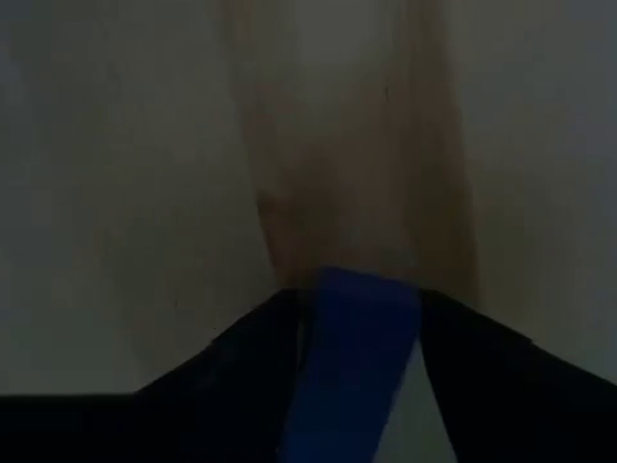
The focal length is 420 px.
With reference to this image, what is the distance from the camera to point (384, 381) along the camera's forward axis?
0.321 feet

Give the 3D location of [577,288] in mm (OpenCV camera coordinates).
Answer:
(66, 14, 99)

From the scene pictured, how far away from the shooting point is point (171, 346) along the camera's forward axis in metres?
0.112

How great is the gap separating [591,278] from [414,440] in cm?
6.3

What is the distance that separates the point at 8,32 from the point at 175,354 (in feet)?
0.276

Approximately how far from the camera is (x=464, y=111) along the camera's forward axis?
90 mm

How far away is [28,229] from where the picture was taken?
105 mm

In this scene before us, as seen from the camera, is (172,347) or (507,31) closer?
(507,31)

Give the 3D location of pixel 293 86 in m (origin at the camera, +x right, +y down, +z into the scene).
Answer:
(-0.003, -0.031, 0.091)

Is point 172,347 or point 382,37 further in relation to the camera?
point 172,347

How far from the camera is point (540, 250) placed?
0.097 metres

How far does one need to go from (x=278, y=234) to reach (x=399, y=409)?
0.192 ft

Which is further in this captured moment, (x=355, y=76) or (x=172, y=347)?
(x=172, y=347)

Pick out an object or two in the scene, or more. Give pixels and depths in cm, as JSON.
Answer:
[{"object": "dark blue block", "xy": [350, 354], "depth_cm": 9.7}]

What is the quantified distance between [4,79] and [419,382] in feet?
0.407

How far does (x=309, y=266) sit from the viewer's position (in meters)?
0.102

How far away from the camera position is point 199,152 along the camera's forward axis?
0.097 m

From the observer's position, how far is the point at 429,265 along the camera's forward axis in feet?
0.329
